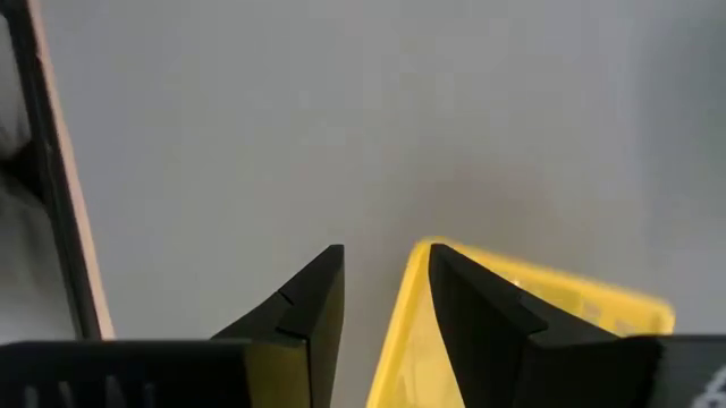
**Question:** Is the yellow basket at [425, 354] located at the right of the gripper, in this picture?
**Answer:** yes

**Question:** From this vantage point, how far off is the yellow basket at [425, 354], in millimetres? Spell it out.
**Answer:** two hundred twenty-one millimetres

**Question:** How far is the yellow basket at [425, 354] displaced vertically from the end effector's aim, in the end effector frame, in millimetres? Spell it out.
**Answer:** down by one hundred seven millimetres

